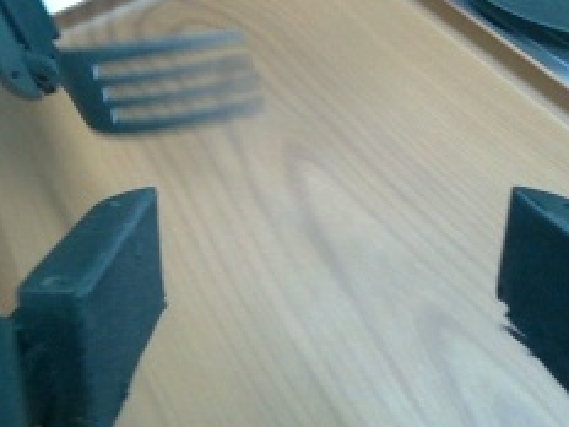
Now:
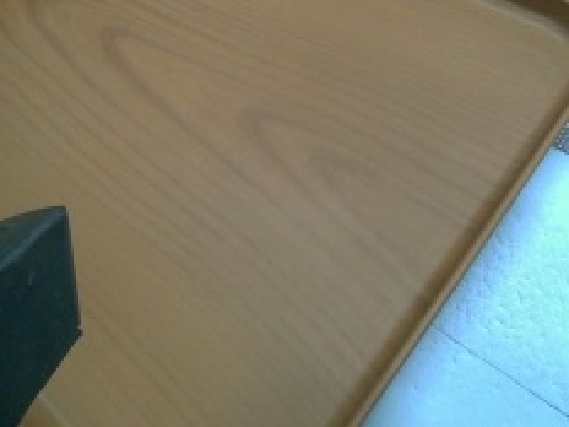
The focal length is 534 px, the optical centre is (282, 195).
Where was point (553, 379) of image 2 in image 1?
out of view
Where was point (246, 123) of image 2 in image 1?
[423, 322]
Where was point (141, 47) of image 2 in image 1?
[324, 180]
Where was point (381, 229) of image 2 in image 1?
out of view
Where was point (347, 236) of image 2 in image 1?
out of view
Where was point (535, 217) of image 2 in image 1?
out of view
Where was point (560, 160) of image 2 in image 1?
out of view
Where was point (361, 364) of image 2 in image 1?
out of view
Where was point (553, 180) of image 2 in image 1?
out of view
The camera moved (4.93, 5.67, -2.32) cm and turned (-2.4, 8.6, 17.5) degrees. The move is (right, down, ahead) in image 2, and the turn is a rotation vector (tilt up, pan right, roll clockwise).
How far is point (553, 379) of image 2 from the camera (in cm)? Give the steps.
In image 1: out of view, so can't triangulate
Depth by eye ≈ 17.0 cm
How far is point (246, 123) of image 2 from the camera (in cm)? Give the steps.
In image 1: (423, 322)
Lens distortion: small
Without the rotation = (423, 322) rotated by (2.4, -8.6, -17.5) degrees = (367, 261)
Disparity in y = 261 - 123 = 138 px
Pixels from centre = 261 - 195 = 66 px
Depth = (focal length * move down - pixels from centre * move ahead) / disparity = (534 * 5.67 - 66 * (-2.32)) / 138 = (3027.78 - (-153.12)) / 138 = 3180.9 / 138 = 23.1 cm
